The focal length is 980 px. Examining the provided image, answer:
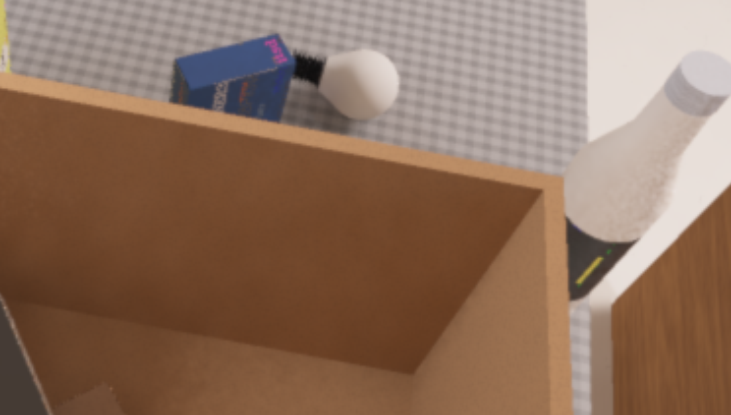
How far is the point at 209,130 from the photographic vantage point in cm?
46.4

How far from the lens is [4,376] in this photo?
0.531m

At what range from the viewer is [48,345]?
60.7 cm

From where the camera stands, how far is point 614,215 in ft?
1.959

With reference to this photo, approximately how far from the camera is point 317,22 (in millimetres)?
824

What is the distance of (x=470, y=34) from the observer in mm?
855

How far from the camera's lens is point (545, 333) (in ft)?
1.466

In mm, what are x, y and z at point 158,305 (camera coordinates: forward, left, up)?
(610, 131, -62)

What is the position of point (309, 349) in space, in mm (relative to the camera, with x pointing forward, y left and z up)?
(642, 37, -92)

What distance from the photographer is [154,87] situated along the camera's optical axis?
0.748m

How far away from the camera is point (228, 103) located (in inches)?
26.66
